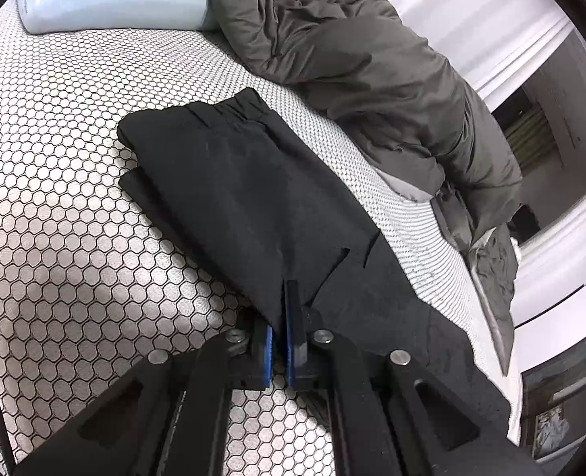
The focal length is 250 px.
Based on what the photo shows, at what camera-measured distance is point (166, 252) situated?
0.14 m

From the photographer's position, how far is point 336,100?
1.334ft

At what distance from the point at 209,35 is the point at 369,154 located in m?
0.41

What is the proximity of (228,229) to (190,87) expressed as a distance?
21.6cm

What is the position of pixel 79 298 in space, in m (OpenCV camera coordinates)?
(-0.114, 0.034, 0.095)

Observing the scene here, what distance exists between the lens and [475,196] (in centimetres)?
62.5

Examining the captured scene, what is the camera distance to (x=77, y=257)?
103 millimetres

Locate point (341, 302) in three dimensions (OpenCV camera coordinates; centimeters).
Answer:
(4.2, 5.6, 20.8)

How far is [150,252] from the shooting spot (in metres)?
0.14

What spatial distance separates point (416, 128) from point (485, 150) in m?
0.36

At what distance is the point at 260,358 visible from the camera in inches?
3.03

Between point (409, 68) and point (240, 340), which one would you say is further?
point (409, 68)

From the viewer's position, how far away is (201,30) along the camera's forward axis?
0.34 meters

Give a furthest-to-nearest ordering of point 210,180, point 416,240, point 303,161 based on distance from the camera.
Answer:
point 416,240
point 303,161
point 210,180

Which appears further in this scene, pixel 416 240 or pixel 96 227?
pixel 416 240

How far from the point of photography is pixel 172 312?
0.422ft

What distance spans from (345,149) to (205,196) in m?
0.35
